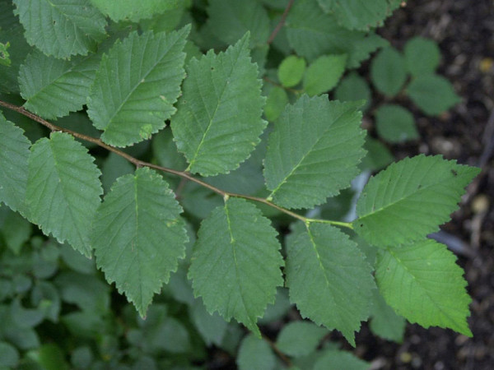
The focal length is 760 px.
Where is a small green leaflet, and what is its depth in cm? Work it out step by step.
Pixel: (137, 235)
Edge pixels: (141, 168), (141, 316)
Size in pixels = 316 − 168 = 148 px
Physical size ≈ 7.8 cm
Distance = focal length × physical size ÷ size in pixels = 760 × 7.8 ÷ 148 = 40.1 cm
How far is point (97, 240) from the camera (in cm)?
39.9
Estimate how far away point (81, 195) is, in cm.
40.5
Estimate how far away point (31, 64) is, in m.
0.422
